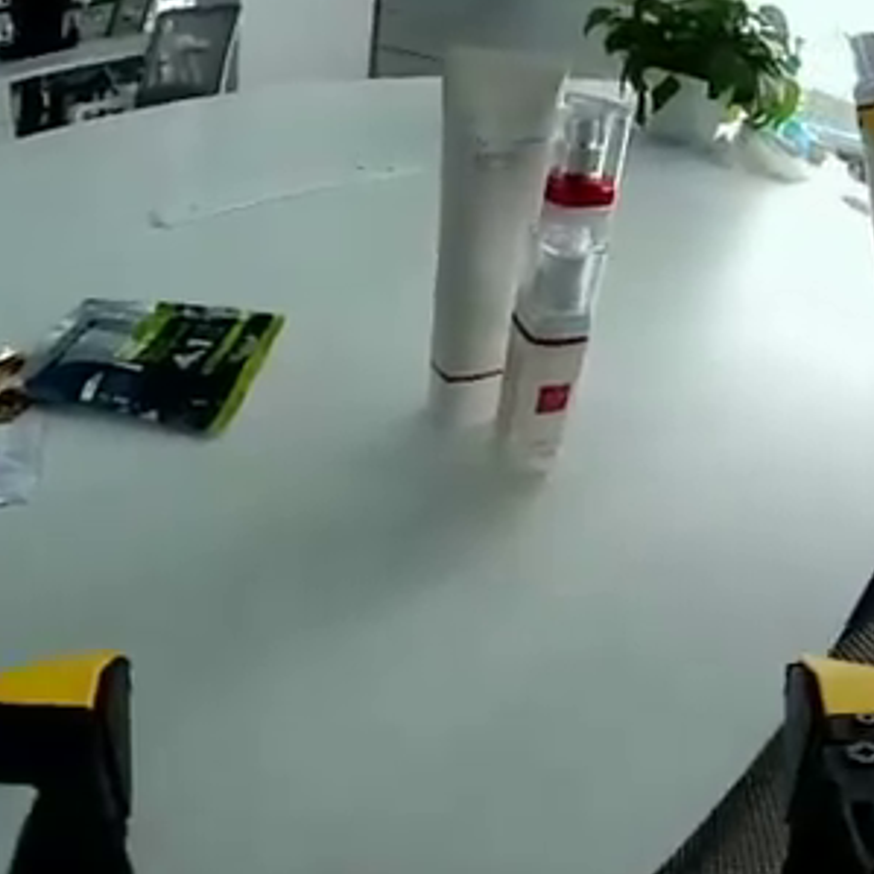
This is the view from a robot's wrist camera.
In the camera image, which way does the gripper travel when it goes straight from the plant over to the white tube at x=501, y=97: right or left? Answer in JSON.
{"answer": "left"}
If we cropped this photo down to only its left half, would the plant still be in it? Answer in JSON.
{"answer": "no"}
